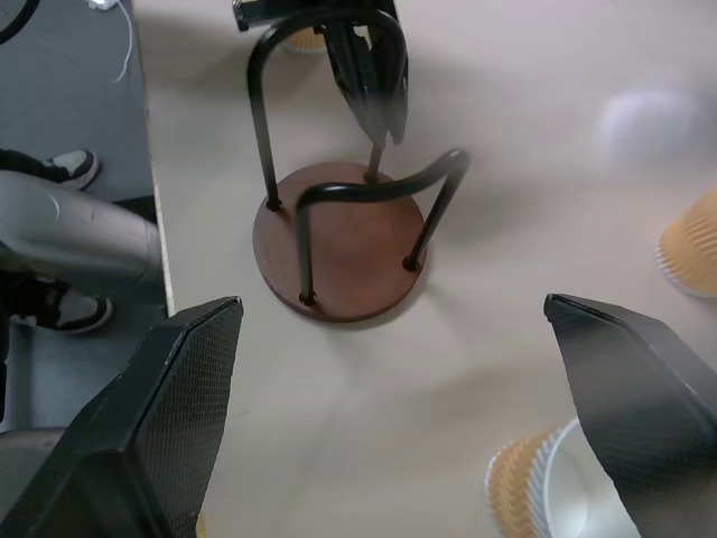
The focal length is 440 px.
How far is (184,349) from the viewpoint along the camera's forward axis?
7.2 cm

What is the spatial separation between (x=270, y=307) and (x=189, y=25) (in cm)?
24.0

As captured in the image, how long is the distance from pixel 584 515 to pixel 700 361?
8.33 inches

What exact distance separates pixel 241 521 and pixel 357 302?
12.6 centimetres

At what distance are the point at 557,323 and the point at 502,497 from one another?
0.500 ft

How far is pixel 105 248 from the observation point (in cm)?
40.7

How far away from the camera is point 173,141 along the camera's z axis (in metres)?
0.296

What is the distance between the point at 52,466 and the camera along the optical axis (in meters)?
0.054

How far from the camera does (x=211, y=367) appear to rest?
0.273 ft

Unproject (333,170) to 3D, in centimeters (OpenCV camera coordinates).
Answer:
(-1.3, -6.3, 28.6)

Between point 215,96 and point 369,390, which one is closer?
point 369,390

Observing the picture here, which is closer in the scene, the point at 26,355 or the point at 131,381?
the point at 131,381

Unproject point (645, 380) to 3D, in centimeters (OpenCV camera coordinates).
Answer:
(4.6, 1.8, 6.9)

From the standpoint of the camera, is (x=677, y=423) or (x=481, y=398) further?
(x=481, y=398)

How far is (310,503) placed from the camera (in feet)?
0.721

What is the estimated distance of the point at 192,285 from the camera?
0.841 ft

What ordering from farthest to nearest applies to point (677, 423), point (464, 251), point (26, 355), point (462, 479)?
point (26, 355) > point (464, 251) > point (462, 479) > point (677, 423)

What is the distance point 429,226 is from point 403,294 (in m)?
0.042

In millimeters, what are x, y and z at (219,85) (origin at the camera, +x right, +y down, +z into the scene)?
(-97, -132, 317)

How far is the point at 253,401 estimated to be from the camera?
9.25 inches

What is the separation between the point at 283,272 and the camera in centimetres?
25.9

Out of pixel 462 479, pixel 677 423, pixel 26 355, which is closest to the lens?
pixel 677 423

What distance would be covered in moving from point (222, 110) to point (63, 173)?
3.255 ft
